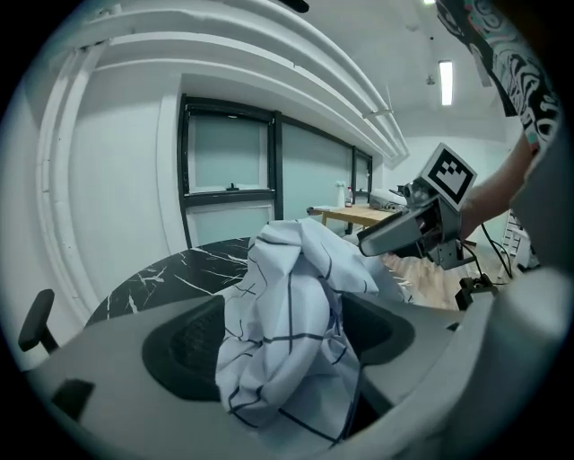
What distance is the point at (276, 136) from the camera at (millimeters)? 1168 mm.
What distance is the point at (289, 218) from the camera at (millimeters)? 1546 mm.
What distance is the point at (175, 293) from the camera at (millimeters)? 238 mm.
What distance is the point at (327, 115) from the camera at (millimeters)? 1204 mm.
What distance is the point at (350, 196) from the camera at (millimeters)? 1138 mm.
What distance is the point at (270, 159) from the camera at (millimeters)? 1257 mm.
